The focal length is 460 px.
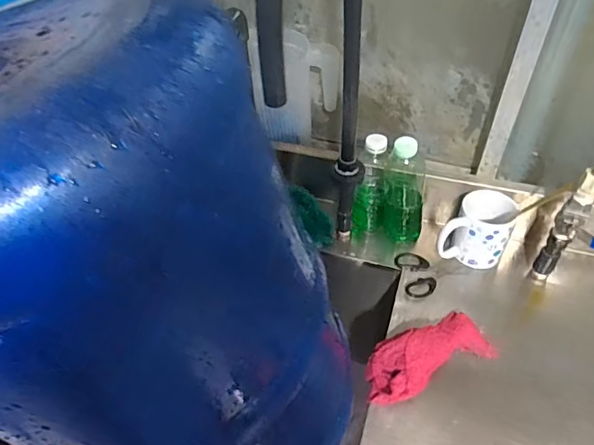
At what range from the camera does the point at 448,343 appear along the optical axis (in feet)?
2.01

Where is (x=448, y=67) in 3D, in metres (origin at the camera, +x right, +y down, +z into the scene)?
(0.244, -0.249, 0.742)

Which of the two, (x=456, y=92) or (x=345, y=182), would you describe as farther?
(x=456, y=92)

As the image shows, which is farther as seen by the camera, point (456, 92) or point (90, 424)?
point (456, 92)

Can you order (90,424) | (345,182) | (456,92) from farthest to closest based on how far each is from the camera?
(456,92) > (345,182) > (90,424)

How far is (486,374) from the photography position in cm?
62.1

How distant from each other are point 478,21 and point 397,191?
27.5 cm

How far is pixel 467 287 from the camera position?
0.73 meters

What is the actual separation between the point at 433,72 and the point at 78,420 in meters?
0.69

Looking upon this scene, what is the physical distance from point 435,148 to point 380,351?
1.395ft

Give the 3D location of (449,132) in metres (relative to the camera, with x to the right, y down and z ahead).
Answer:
(0.274, -0.161, 0.823)

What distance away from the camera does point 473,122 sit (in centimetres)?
78.7

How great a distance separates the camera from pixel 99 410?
35.1 centimetres

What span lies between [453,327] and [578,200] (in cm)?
22.9

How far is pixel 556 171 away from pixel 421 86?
10.43 inches

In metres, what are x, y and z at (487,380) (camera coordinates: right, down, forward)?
(0.254, 0.211, 0.614)

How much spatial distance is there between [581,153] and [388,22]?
0.37 meters

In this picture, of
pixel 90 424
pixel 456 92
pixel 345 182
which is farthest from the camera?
pixel 456 92

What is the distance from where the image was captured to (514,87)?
0.68m

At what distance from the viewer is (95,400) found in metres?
0.35

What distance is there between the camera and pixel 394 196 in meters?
0.72

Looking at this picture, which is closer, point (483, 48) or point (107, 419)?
point (107, 419)

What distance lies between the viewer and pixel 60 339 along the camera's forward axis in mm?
297
